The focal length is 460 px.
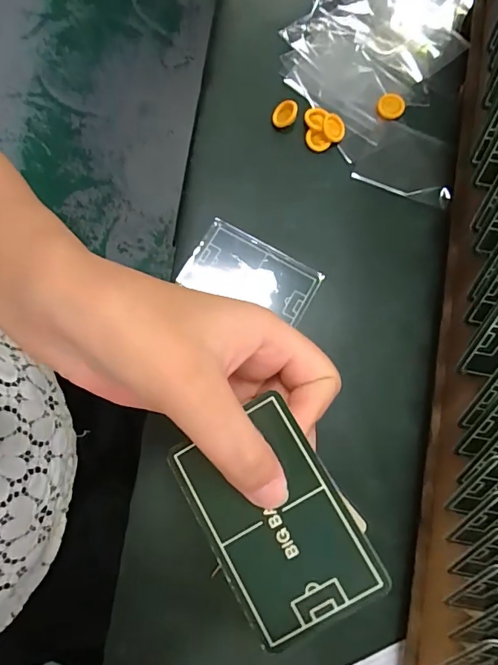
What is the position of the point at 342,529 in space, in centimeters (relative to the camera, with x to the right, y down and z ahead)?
(3.5, 7.4, 17.3)

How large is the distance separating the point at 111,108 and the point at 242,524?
1285 mm

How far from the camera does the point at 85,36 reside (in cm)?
128.9

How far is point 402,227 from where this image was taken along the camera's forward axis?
1.104 feet

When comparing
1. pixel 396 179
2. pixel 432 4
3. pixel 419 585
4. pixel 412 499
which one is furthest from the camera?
pixel 432 4

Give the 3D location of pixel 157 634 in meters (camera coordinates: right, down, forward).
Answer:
(-0.055, 0.180, 0.274)

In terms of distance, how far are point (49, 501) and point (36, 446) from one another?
47mm

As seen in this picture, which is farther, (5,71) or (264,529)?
(5,71)

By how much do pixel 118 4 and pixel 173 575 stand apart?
5.039ft

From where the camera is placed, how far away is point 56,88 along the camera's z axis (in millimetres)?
1239

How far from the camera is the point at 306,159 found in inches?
13.79

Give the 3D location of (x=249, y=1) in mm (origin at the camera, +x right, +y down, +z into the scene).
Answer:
(0, -272, 378)

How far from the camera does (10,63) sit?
4.099 ft

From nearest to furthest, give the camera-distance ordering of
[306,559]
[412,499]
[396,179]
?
1. [306,559]
2. [412,499]
3. [396,179]

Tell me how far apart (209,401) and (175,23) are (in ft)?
4.888

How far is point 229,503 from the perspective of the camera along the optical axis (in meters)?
0.183

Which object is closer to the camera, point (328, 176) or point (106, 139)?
point (328, 176)

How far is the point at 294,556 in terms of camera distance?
0.175 metres

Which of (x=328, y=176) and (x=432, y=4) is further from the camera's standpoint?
(x=432, y=4)

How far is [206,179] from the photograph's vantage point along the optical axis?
34.7cm

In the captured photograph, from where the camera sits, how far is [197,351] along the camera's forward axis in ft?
0.556

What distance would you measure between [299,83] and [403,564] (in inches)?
13.77

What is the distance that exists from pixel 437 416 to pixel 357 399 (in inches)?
2.13
